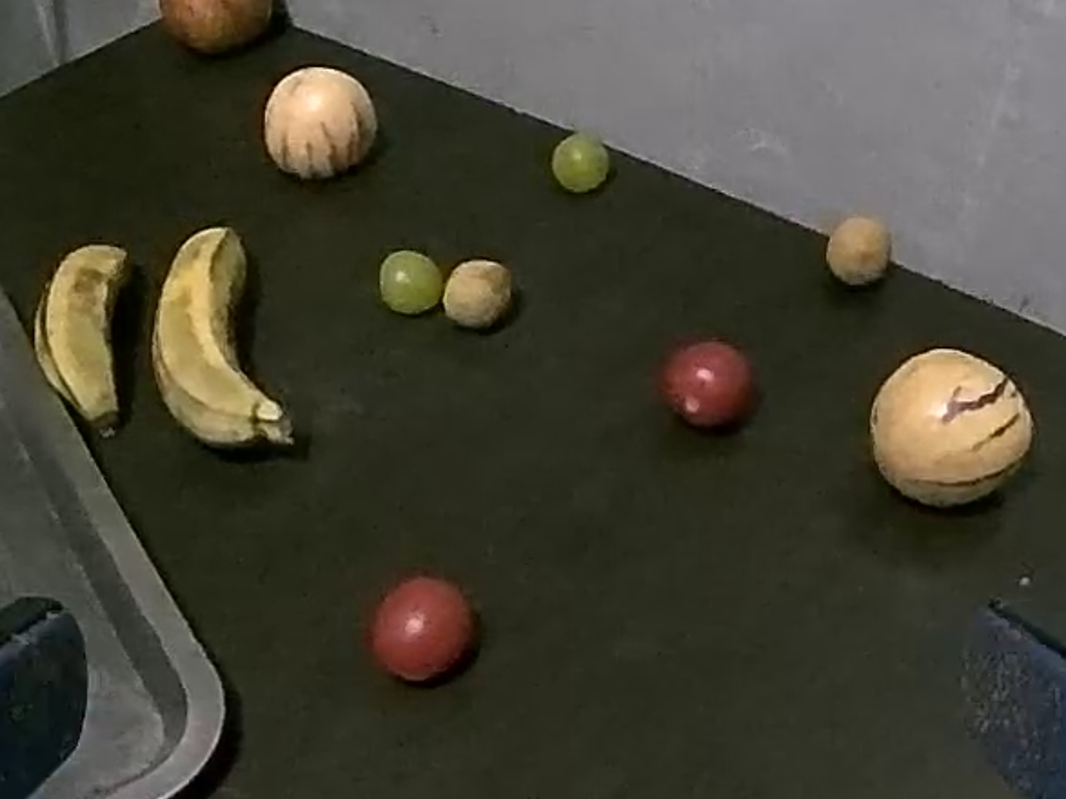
Q: Quick one: the cream striped fruit at (947, 413) wider than 2 centimetres?
a: Yes
b: No
A: a
Q: Horizontally in the photo, is the path from the banana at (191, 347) to the dark red round fruit at (422, 625) to the right or to the left?
a: right
b: left
A: a
Q: The cream striped fruit at (947, 413) is the destination. Which way should the dark red round fruit at (422, 625) be pushed: left or right?
a: right
b: left
A: a
Q: In the image, should the dark red round fruit at (422, 625) move up or down to reach the banana?
a: up
b: down
A: a
Q: Vertically in the image, from the dark red round fruit at (422, 625) to the cream striped fruit at (947, 413): up or down?
a: up
b: down
A: a
